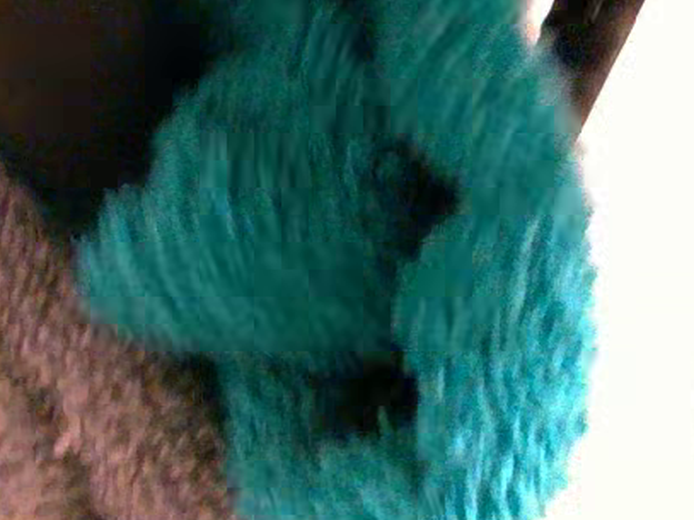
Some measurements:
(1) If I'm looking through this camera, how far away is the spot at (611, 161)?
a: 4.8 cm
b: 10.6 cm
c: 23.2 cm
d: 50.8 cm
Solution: d
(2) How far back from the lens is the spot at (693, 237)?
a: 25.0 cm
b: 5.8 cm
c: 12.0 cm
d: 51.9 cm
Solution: d
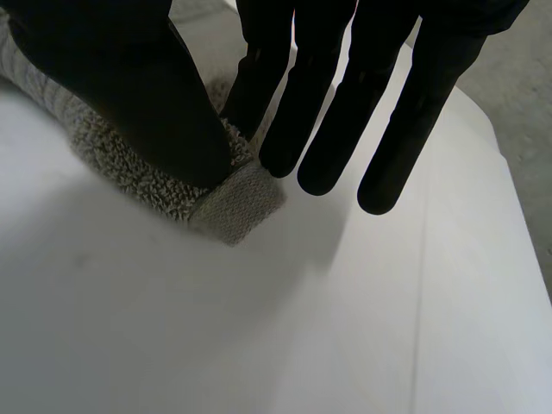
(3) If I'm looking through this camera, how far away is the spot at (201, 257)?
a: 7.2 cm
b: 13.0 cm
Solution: b
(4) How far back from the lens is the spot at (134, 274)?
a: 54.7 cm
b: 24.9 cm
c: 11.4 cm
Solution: c
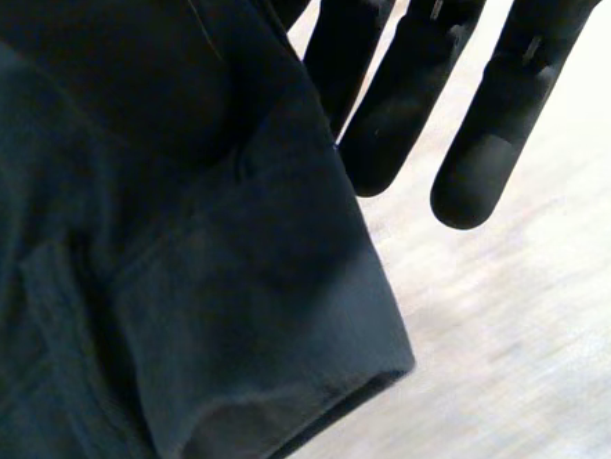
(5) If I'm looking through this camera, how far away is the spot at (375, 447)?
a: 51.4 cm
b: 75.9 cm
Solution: a
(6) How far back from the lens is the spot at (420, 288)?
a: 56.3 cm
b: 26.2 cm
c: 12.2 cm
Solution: a
